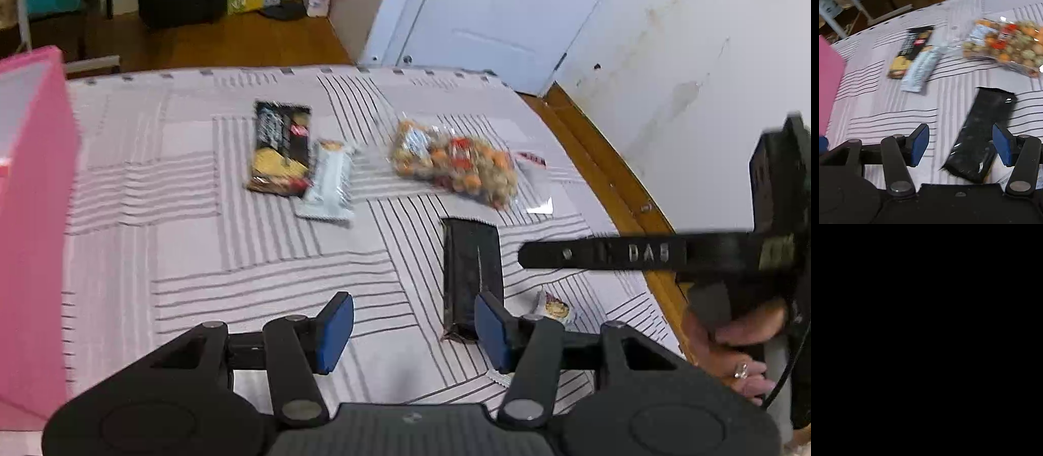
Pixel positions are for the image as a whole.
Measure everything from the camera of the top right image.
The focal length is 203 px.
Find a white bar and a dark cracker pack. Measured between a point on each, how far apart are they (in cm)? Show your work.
White bar: at (922, 68), depth: about 31.8 cm
Dark cracker pack: at (912, 52), depth: about 36.9 cm
Difference in the image plane: about 4.5 cm
Depth difference = 36.9 - 31.8 = 5.1 cm
Straight-line distance = sqrt(difference in the image plane^2 + depth difference^2) = sqrt(4.5^2 + 5.1^2) = 6.8 cm
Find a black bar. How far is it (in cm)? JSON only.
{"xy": [985, 127], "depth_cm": 23.7}
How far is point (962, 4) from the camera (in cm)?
42.9
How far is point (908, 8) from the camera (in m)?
1.321
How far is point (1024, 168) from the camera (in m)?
0.068
